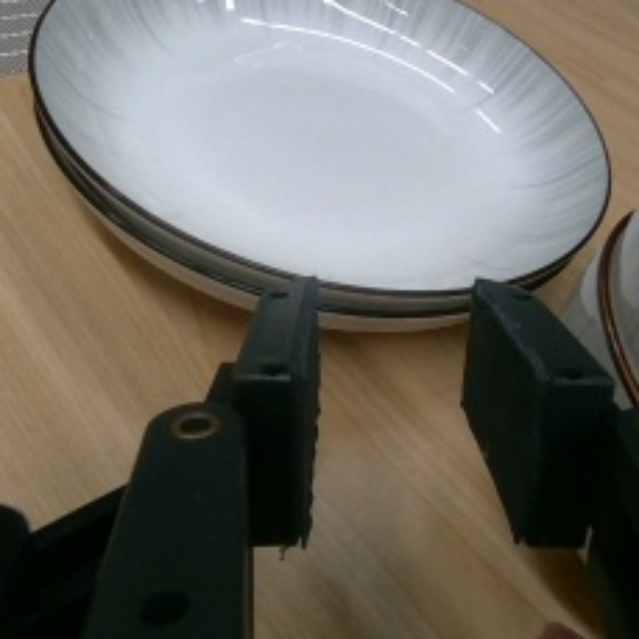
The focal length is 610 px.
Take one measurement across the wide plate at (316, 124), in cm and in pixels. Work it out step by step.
Actual size ~ 16.8 cm
Edge pixels: (48, 150), (604, 150)
Size in pixels = 604 - 48 = 556 px
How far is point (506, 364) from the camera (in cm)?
8.3
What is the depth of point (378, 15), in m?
0.25
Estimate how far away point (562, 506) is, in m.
0.08
